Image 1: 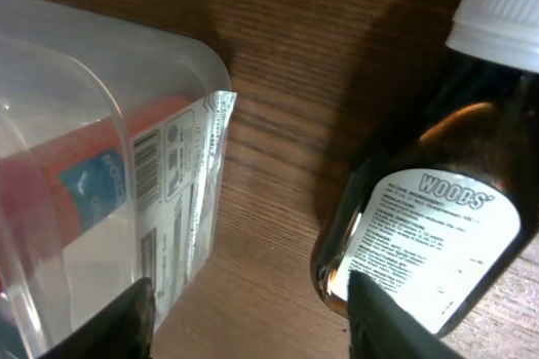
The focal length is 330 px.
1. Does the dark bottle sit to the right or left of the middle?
right
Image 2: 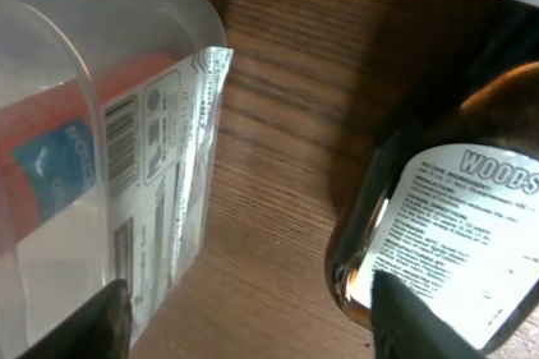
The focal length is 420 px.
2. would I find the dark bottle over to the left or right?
right
